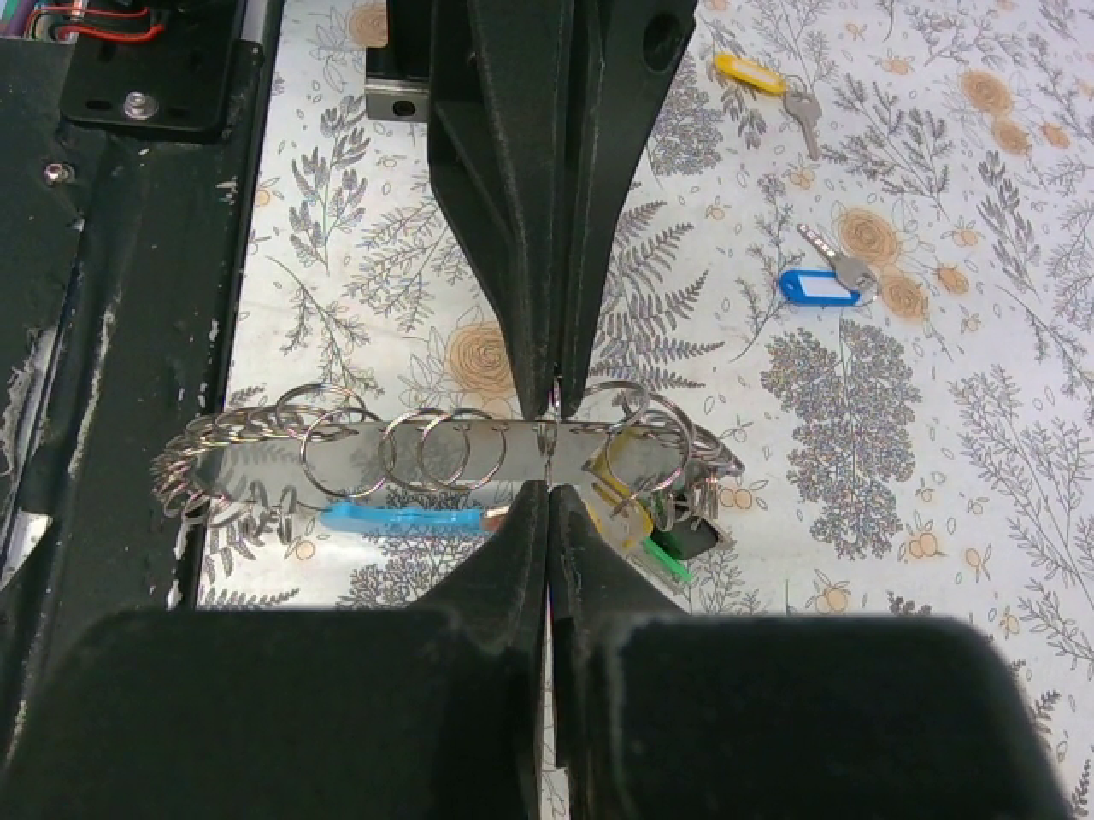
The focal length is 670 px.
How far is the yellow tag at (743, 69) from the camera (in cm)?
41.5
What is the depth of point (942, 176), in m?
0.417
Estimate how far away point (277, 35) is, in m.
0.362
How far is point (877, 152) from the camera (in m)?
0.413
